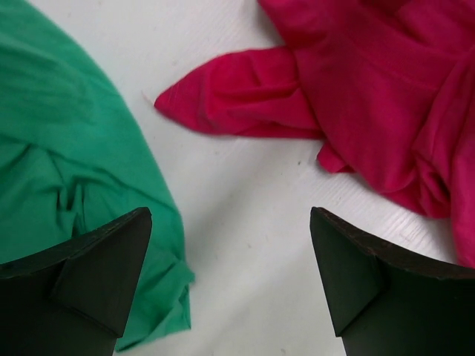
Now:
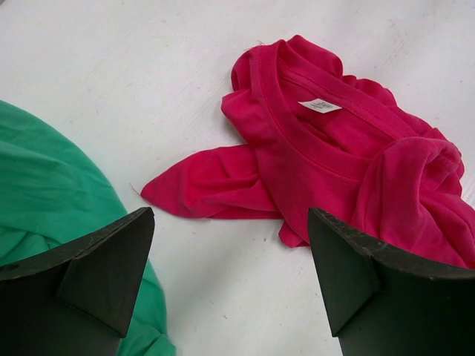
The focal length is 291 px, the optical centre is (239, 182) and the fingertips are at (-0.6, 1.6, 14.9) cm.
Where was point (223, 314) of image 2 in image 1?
[246, 242]
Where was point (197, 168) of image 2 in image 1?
[222, 74]
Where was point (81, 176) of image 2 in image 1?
[84, 82]
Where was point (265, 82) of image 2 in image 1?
out of view
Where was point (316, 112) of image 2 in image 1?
out of view
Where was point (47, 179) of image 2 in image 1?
[44, 81]
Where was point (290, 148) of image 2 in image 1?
[345, 42]
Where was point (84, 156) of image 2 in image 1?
[87, 56]
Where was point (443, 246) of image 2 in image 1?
out of view
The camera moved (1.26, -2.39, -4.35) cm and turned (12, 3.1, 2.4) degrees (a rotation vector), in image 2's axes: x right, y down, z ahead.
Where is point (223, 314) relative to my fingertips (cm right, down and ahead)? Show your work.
Same point in image 1: (246, 242)
Lens distortion: small, but there's too little parallax to triangulate reliably
Depth ~ 28.3 cm
Right of the camera = (x - centre x) * depth / focal length = (223 - 239) * 28.3 / 291 = -1.6 cm
Down from the camera = (y - centre y) * depth / focal length = (314 - 182) * 28.3 / 291 = 12.8 cm
From the fingertips = (right, down, depth) - fingertips = (-1.6, 12.8, 28.3) - (-0.6, 1.6, 14.9) = (-1.0, 11.2, 13.4) cm
Between the fingers? no
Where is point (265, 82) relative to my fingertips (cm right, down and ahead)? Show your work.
Same point in image 1: out of view, so can't triangulate
Depth ~ 28.8 cm
Right of the camera = (x - centre x) * depth / focal length = (265 - 239) * 28.8 / 291 = 2.6 cm
Down from the camera = (y - centre y) * depth / focal length = (82 - 182) * 28.8 / 291 = -9.9 cm
From the fingertips = (right, down, depth) - fingertips = (2.6, -9.9, 28.8) - (-0.6, 1.6, 14.9) = (3.2, -11.5, 13.9) cm
Between the fingers? no
